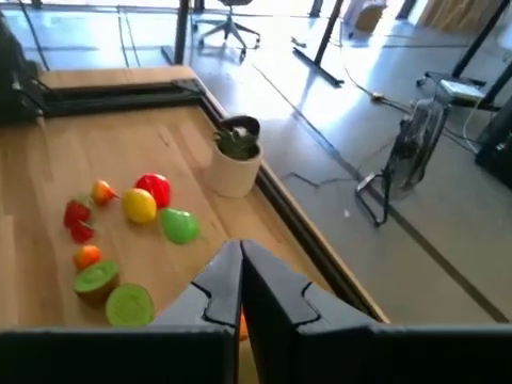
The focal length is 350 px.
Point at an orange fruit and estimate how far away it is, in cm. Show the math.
Position in the image: (88, 256)
Opposite edges: (75, 262), (98, 249)
Size in pixels = √((98 - 75)² + (262 - 249)²) = 26 px
Actual size ≈ 2.9 cm
Distance = focal length · actual size / size in pixels = 350 · 2.9 / 26 = 39.0 cm
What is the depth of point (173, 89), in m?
0.735
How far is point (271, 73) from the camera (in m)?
2.965
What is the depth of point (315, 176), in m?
2.007
